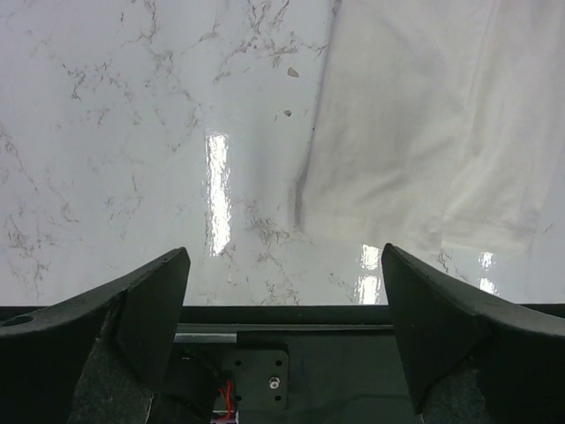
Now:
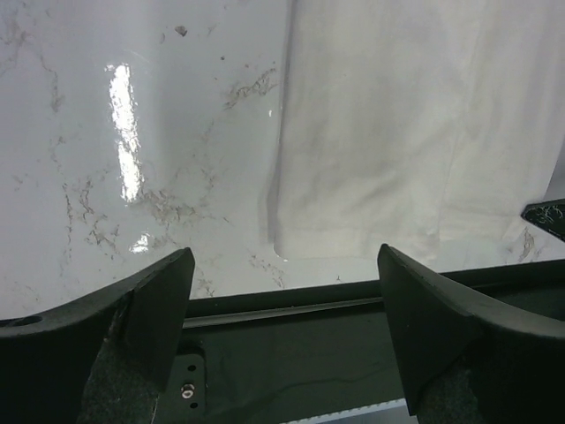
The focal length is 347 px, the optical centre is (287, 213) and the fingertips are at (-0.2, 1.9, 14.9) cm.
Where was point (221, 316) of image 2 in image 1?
[304, 325]
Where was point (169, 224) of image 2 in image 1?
[270, 244]
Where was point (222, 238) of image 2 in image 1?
[308, 258]
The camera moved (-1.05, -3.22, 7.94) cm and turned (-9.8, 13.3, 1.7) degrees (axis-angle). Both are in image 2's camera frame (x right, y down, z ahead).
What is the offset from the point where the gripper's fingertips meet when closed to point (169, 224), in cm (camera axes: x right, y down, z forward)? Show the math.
Match in image 1: (270, 244)
Lens distortion: small
Without the rotation = (270, 244) rotated by (9.8, -13.3, -1.7) degrees = (187, 186)
Shift in y = 186 − 224 = -38 px
Pixels from centre = 186 − 213 = -27 px
Depth = (focal length × move down − pixels from centre × move ahead) ÷ shift = (347 × (-3.22) − (-27) × 7.94) ÷ (-38) = (-1117.34 − (-214.38)) ÷ (-38) = -902.96 ÷ (-38) = 23.8 cm
Right of the camera = (x − centre x) × depth ÷ focal length = (169 − 287) × 23.8 ÷ 347 = -8.1 cm
Down from the camera = (y − centre y) × depth ÷ focal length = (224 − 213) × 23.8 ÷ 347 = 0.8 cm
From the fingertips = (right, down, depth) − fingertips = (-8.1, 0.8, 23.8) − (-0.2, 1.9, 14.9) = (-7.9, -1.1, 8.9) cm
Would the fingertips close on that exact spot? no
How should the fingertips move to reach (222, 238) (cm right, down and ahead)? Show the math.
Match in image 1: (308, 258)
Lens distortion: small
Without the rotation = (308, 258) rotated by (9.8, -13.3, -1.7) degrees = (227, 199)
Shift in y = 199 − 238 = -39 px
Pixels from centre = 199 − 213 = -14 px
Depth = (focal length × move down − pixels from centre × move ahead) ÷ shift = (347 × (-3.22) − (-14) × 7.94) ÷ (-39) = (-1117.34 − (-111.16)) ÷ (-39) = -1006.18 ÷ (-39) = 25.8 cm
Right of the camera = (x − centre x) × depth ÷ focal length = (222 − 287) × 25.8 ÷ 347 = -4.8 cm
Down from the camera = (y − centre y) × depth ÷ focal length = (238 − 213) × 25.8 ÷ 347 = 1.9 cm
From the fingertips = (right, down, depth) − fingertips = (-4.8, 1.9, 25.8) − (-0.2, 1.9, 14.9) = (-4.6, 0.0, 10.9) cm
Would the fingertips close on that exact spot? no
